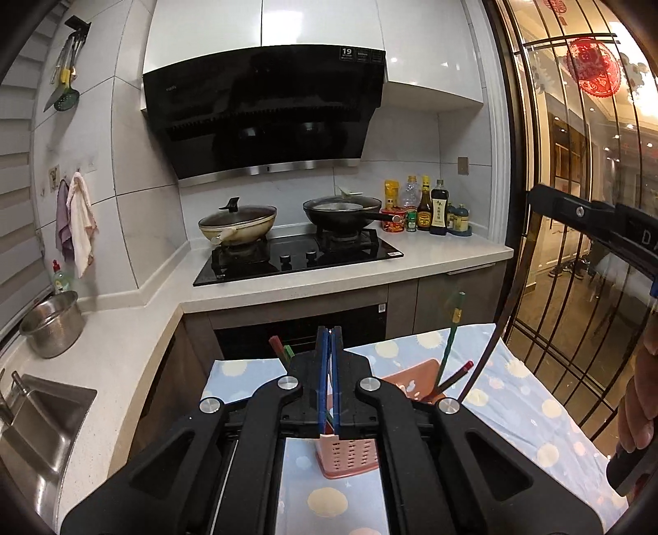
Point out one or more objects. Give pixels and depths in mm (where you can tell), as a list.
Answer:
- sink (37,420)
- barred glass door (575,247)
- hob (296,259): 924 mm
- blue spotted cloth (534,412)
- steel pot (51,323)

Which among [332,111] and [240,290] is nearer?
[240,290]

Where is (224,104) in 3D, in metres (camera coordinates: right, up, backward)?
(-0.373, 0.576, -0.705)

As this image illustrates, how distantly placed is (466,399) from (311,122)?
1093 millimetres

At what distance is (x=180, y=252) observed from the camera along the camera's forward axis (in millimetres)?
1025

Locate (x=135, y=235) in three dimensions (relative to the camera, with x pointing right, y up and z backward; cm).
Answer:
(-63.2, 10.2, -64.1)

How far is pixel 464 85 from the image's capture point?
2.606 ft

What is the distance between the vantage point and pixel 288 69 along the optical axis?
0.668 meters

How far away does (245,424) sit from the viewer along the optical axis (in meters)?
0.058

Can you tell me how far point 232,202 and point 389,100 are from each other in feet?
2.893

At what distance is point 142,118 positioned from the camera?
0.617m

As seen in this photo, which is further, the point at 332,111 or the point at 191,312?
the point at 332,111

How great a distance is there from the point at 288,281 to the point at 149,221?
57.3 centimetres

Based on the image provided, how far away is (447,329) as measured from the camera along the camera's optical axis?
0.569m

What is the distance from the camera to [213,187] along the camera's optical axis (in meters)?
1.101

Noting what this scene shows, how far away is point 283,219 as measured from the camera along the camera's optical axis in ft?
4.083

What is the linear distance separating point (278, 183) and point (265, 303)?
67.1 cm
